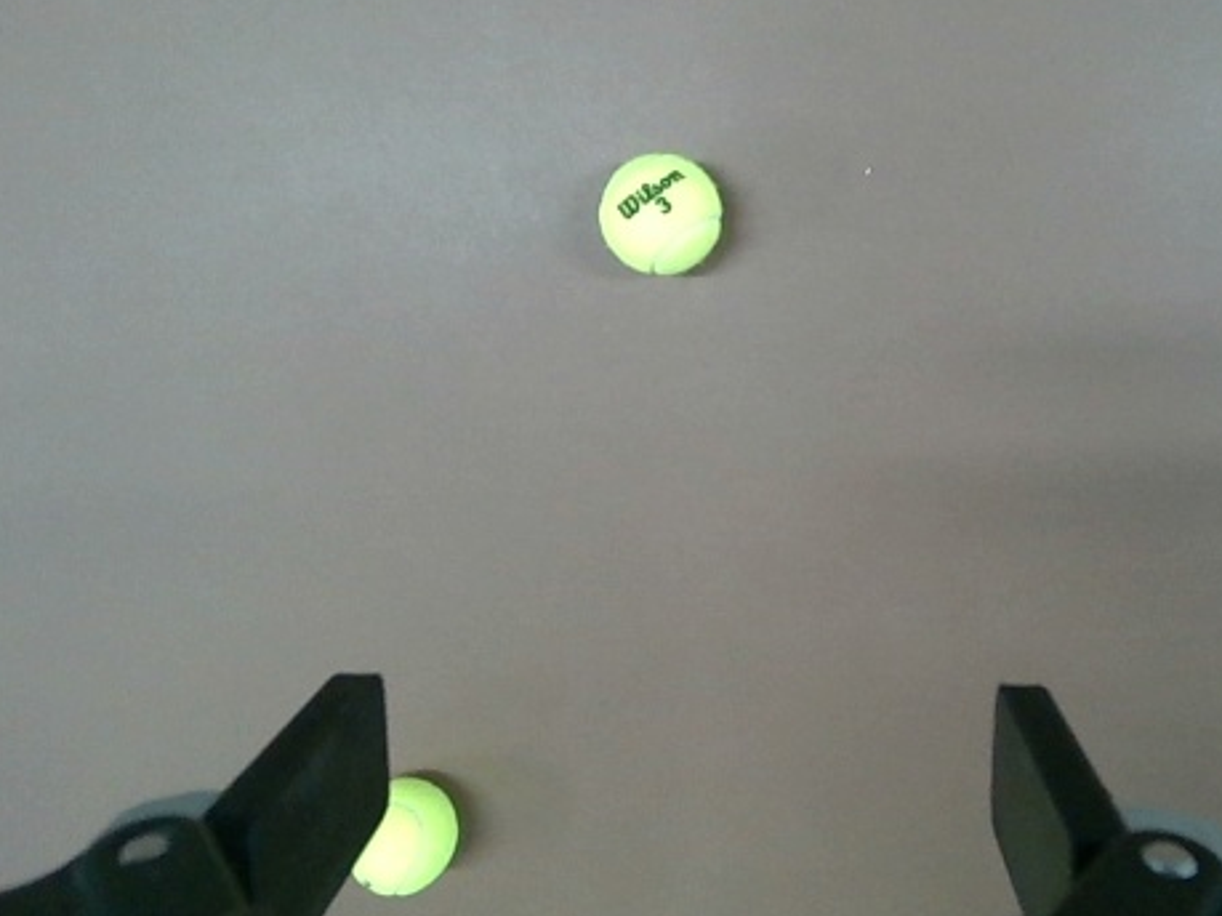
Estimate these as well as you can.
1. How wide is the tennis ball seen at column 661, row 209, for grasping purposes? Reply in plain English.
The width of the tennis ball seen at column 661, row 209 is 6.6 cm.
